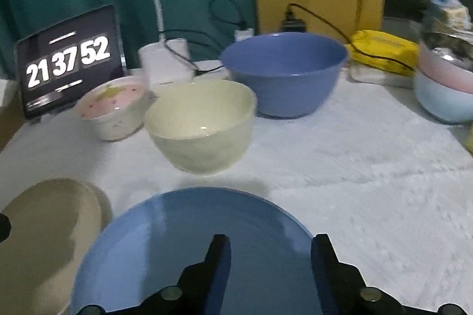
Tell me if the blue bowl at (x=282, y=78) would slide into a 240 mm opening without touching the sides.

yep

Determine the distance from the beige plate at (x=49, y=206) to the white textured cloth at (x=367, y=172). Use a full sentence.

A straight line from the beige plate at (x=49, y=206) to the white textured cloth at (x=367, y=172) would be 370 mm long.

